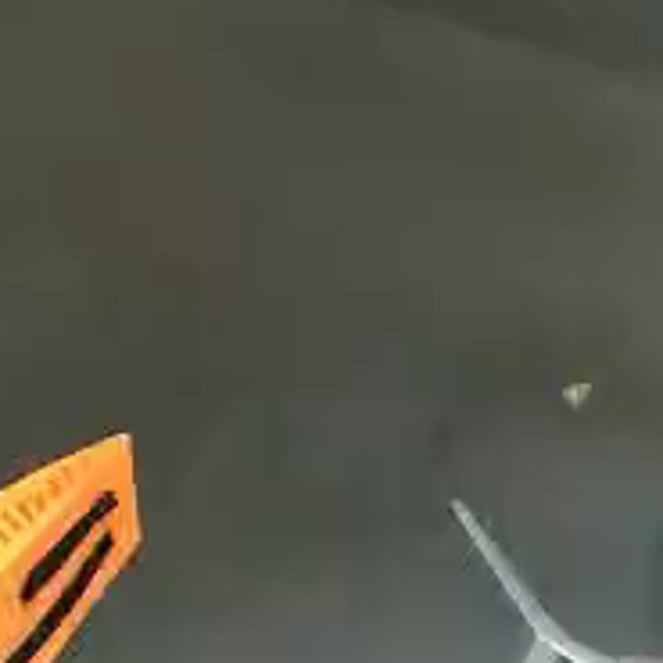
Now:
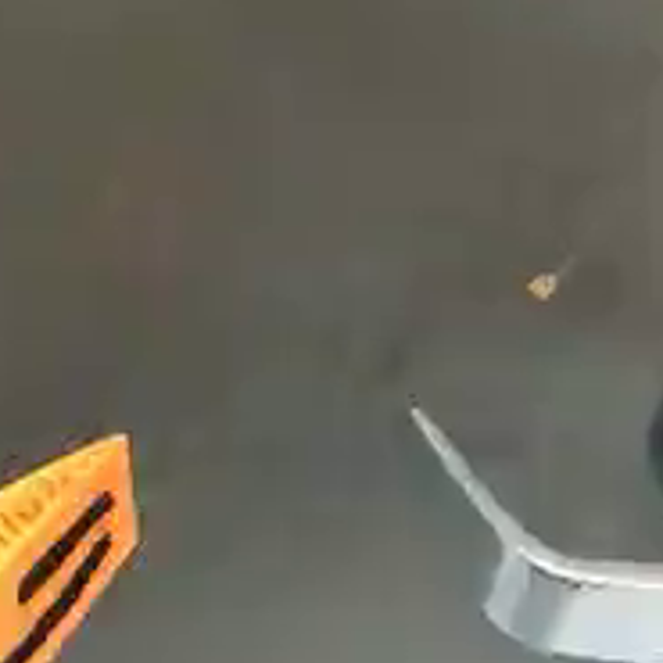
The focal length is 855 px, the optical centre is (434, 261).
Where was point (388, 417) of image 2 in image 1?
[427, 506]
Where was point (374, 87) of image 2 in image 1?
[439, 222]
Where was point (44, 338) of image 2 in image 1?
[129, 421]
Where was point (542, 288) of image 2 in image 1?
[574, 397]
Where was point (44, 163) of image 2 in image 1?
[148, 272]
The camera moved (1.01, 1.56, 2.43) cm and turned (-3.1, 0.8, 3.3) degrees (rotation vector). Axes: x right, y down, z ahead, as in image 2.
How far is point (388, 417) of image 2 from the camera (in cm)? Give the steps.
Same point in image 1: (427, 506)
Lens distortion: small
With the camera's turn undone = (427, 506) rotated by (3.1, -0.8, -3.3) degrees = (428, 457)
Disparity in x = 428 - 388 = 40 px
Pixels from centre = 428 - 434 = -6 px
Depth = (focal length · move right - pixels from centre · move ahead) / disparity = (855 · 1.01 - (-6) · 2.43) / 40 = (863.55 - (-14.58)) / 40 = 878.13 / 40 = 22.0 cm
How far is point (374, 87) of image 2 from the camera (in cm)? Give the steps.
Same point in image 1: (439, 222)
Lens distortion: small
With the camera's turn undone = (439, 222) rotated by (3.1, -0.8, -3.3) degrees = (423, 176)
Disparity in y = 176 - 87 = 89 px
Pixels from centre = 176 - 261 = -85 px
Depth = (focal length · move down - pixels from centre · move ahead) / disparity = (855 · 1.56 - (-85) · 2.43) / 89 = (1333.8 - (-206.55)) / 89 = 1540.35 / 89 = 17.3 cm
